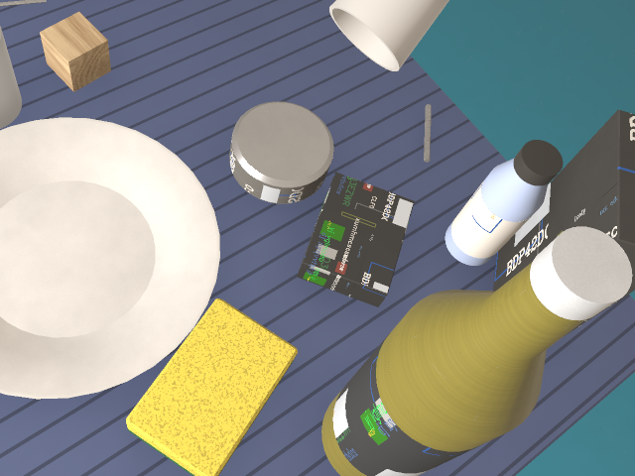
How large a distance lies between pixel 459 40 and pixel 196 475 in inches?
70.12

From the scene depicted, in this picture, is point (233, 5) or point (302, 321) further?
point (233, 5)

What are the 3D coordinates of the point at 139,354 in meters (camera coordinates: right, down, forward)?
(-0.126, 0.082, 0.493)

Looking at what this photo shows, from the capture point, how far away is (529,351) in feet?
0.960

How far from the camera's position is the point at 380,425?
1.273ft

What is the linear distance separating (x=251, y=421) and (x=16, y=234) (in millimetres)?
230

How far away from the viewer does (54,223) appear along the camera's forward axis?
53.9 centimetres

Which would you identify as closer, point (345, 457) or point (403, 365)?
point (403, 365)

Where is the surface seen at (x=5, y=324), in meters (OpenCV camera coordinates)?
(-0.224, 0.062, 0.497)

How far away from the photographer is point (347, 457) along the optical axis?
0.463m

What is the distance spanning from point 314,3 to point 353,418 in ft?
1.444

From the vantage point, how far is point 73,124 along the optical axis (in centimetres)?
56.3

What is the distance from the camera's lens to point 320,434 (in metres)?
0.510

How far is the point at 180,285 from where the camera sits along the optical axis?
52.7 cm

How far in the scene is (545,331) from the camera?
10.83 inches

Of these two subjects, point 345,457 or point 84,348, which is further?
point 84,348

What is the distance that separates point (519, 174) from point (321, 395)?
8.39 inches
